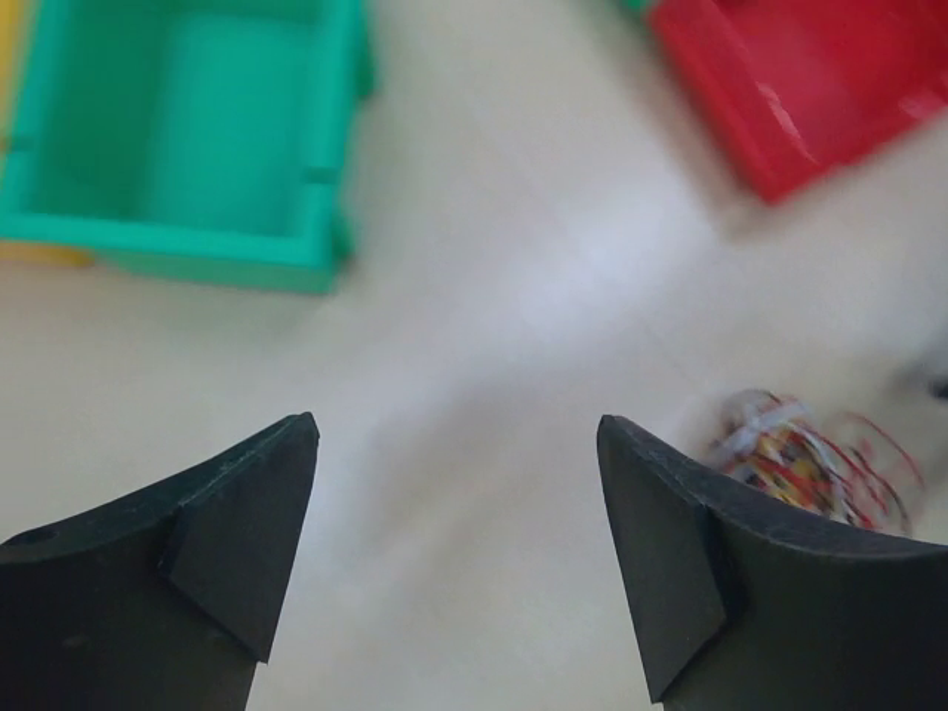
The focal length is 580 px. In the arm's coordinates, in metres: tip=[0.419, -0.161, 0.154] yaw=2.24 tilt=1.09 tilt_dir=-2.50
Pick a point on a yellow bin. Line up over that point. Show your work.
Yellow bin: at (48, 258)
Going straight down, the gripper lands at: (451, 451)
Error right in the picture ≈ -0.197 m
Error up in the picture ≈ 0.092 m
Picture right, in the arm's axes = (cos(yaw), sin(yaw)) = (cos(2.24), sin(2.24)) = (-0.620, 0.784)
Picture up, in the arm's axes = (-sin(yaw), cos(yaw)) = (-0.784, -0.620)
Move = error right × picture right + error up × picture up = -0.197 × (-0.620, 0.784) + 0.092 × (-0.784, -0.620) = (0.050, -0.211) m
Target = tip + move = (0.419, -0.161) + (0.050, -0.211) = (0.469, -0.372) m
Length of the move = √(0.050² + (-0.211)²) = 0.217 m
Lined up before the move (within 0.02 m)? 0.217 ≥ 0.02, so no
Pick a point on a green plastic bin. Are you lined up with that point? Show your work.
Green plastic bin: at (175, 147)
Going straight down, the gripper lands at: (451, 451)
Error right in the picture ≈ -0.140 m
Error up in the picture ≈ 0.152 m
Picture right, in the arm's axes = (cos(yaw), sin(yaw)) = (cos(2.24), sin(2.24)) = (-0.620, 0.784)
Picture up, in the arm's axes = (-sin(yaw), cos(yaw)) = (-0.784, -0.620)
Move = error right × picture right + error up × picture up = -0.140 × (-0.620, 0.784) + 0.152 × (-0.784, -0.620) = (-0.032, -0.204) m
Target = tip + move = (0.419, -0.161) + (-0.032, -0.204) = (0.387, -0.365) m
Length of the move = √((-0.032)² + (-0.204)²) = 0.206 m
Lined up (within 0.02 m)? 0.206 ≥ 0.02, so no
